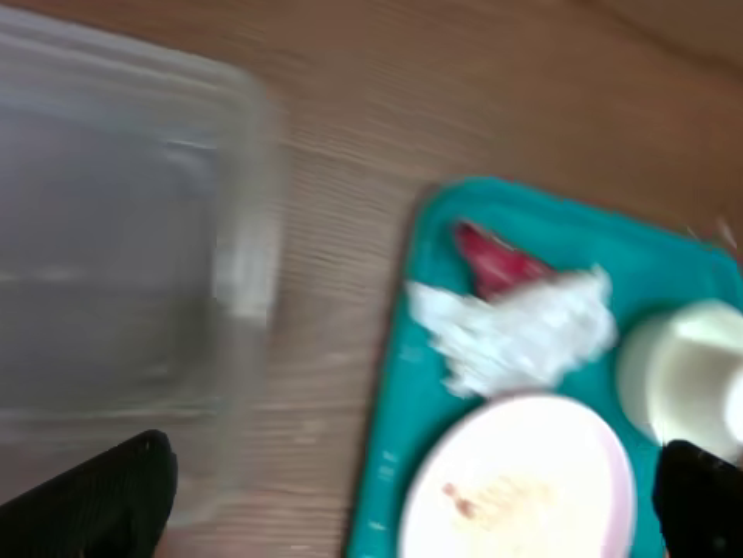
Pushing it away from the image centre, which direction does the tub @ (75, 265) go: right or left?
Left.
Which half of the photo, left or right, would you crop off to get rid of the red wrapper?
Right.
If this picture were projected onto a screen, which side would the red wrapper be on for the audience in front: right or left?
Right.
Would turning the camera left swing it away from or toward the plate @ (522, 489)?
Away from.
